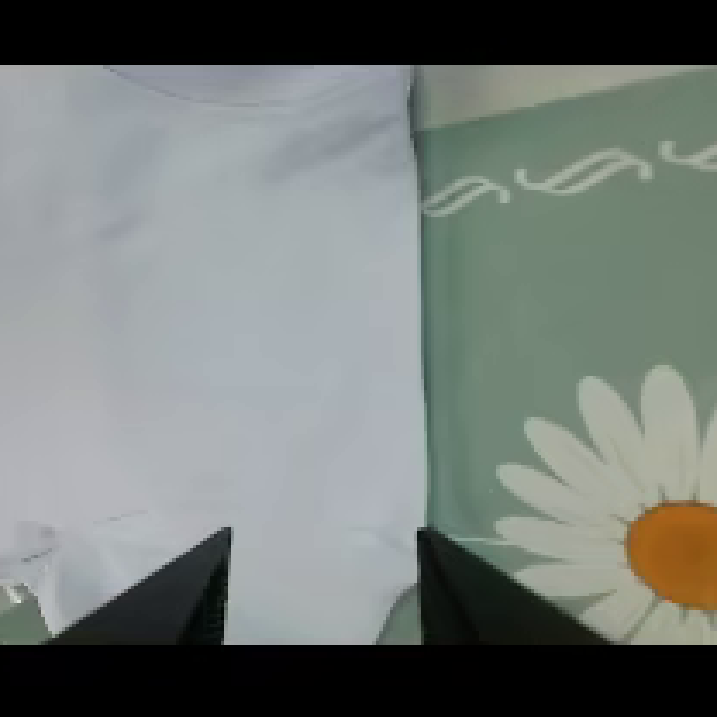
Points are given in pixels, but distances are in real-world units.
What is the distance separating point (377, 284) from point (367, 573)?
109mm

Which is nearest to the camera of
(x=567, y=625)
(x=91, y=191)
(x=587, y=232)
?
(x=567, y=625)

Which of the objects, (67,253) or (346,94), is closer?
(346,94)

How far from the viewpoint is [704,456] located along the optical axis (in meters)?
0.219

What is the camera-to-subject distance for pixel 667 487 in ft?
0.741

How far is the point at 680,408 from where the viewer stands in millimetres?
216

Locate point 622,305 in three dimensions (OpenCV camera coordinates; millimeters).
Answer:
(69, -14, 213)

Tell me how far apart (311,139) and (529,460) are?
11.7 centimetres

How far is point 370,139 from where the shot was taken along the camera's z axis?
0.230 m

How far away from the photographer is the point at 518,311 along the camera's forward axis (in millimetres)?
228

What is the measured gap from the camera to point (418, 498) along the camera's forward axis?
0.266 m

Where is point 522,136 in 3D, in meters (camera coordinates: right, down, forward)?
(0.042, -0.057, 0.209)

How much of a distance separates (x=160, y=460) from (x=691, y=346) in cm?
21.2

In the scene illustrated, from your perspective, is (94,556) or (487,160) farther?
(94,556)

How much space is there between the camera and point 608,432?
229 millimetres

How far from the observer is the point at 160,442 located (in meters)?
0.327

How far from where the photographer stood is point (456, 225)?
0.227m

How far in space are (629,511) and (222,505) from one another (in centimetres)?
16.0

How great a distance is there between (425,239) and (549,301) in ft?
0.131

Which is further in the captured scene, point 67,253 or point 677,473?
point 67,253

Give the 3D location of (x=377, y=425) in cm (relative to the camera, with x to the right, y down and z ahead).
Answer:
(0.6, 2.3, 26.8)

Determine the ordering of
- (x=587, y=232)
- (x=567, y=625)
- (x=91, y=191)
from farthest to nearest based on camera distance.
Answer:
(x=91, y=191)
(x=587, y=232)
(x=567, y=625)

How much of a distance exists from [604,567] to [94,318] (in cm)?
21.3
